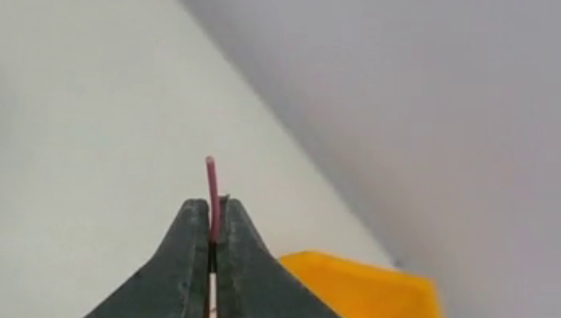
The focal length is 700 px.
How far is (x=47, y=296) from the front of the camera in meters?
0.472

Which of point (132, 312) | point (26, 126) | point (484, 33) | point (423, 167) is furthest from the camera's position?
point (423, 167)

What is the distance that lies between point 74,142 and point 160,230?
3.91 inches

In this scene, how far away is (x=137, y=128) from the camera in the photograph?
60.1 centimetres

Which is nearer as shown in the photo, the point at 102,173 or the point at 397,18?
the point at 102,173

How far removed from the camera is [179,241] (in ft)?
0.377

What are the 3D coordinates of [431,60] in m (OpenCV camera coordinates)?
(0.136, -0.093, 0.654)

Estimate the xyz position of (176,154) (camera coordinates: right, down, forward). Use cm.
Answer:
(-9.5, -0.6, 61.4)

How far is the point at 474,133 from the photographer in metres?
0.664

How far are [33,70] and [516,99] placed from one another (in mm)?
420

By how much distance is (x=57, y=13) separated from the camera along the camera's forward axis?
610 millimetres

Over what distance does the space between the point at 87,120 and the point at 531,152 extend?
393mm

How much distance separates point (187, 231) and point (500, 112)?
0.566m

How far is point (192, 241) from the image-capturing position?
11.4 centimetres

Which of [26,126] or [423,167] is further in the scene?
[423,167]

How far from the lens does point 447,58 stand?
0.645 m

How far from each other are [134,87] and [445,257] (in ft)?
1.182

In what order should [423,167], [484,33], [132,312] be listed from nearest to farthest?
[132,312] < [484,33] < [423,167]

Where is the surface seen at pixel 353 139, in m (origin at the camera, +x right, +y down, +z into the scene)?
(0.072, -0.022, 0.729)

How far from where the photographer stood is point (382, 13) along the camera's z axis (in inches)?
25.87

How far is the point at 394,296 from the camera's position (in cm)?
61.8

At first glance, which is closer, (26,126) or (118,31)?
(26,126)
